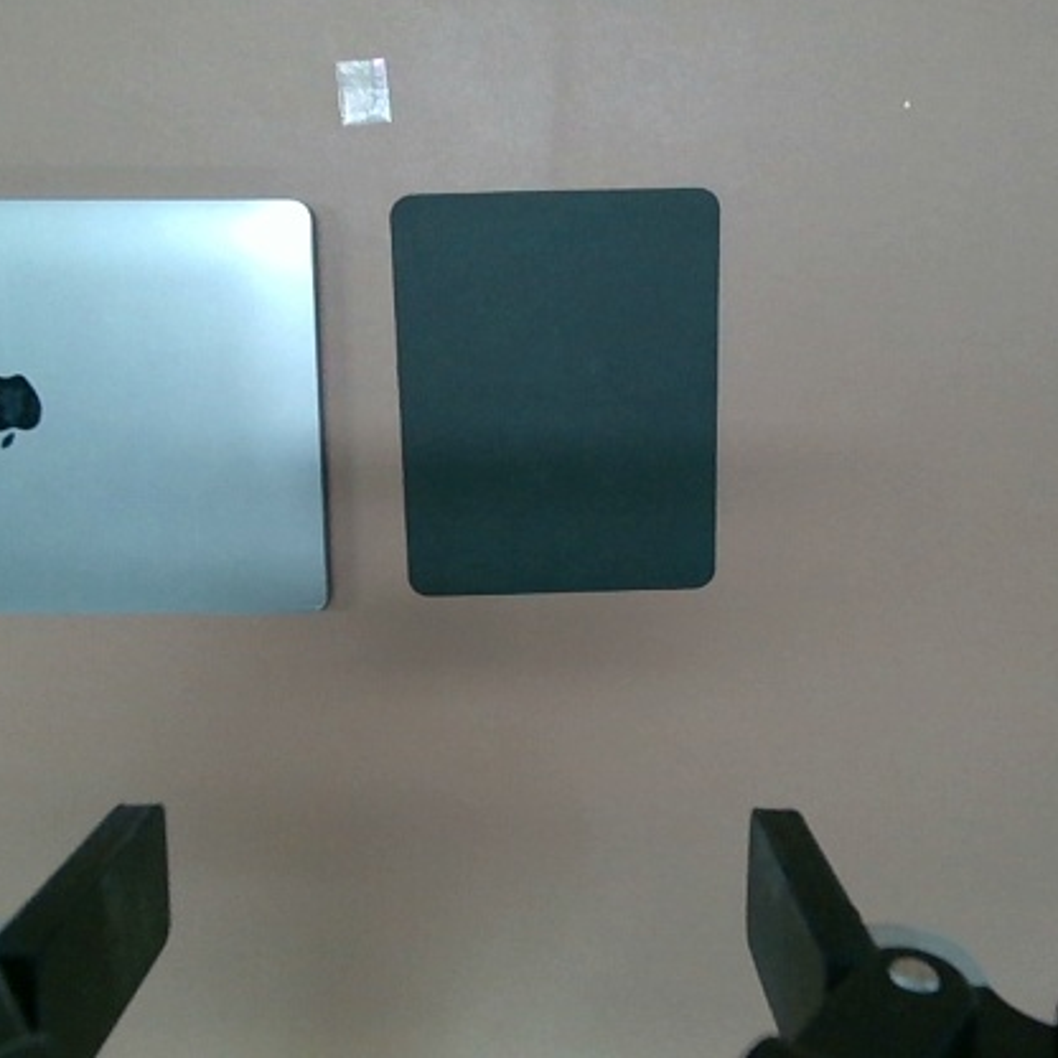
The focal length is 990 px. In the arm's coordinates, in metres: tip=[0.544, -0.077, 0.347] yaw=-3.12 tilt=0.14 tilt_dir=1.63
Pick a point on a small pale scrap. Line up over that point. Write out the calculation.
Small pale scrap: at (364, 80)
Where the gripper would land: (497, 425)
Error right in the image ≈ -0.059 m
Error up in the image ≈ 0.170 m
Image right, in the arm's axes = (cos(yaw), sin(yaw)) = (cos(-3.12), sin(-3.12)) = (-1.000, -0.022)
Image up, in the arm's axes = (-sin(yaw), cos(yaw)) = (0.022, -1.000)
Move = error right × image right + error up × image up = -0.059 × (-1.000, -0.022) + 0.170 × (0.022, -1.000) = (0.063, -0.169) m
Goal = tip + move = (0.544, -0.077) + (0.063, -0.169) = (0.607, -0.246) m
Length of the move = √(0.063² + (-0.169)²) = 0.180 m
Lined up before the move (within 0.02 m)? 0.180 ≥ 0.02, so no
